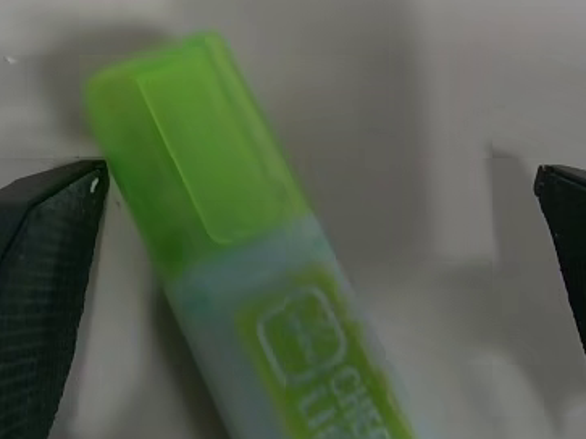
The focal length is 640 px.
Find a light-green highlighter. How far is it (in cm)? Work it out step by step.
Pixel: (302, 383)
Endpoints: (189, 341), (338, 265)
Size in the image = √((338 - 189)² + (341 - 265)²) = 167 px
True size ≈ 2.3 cm
Depth = focal length × true size / size in the image = 640 × 2.3 / 167 = 8.8 cm
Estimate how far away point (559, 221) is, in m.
0.10
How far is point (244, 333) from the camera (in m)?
0.08
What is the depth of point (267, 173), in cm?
9.1
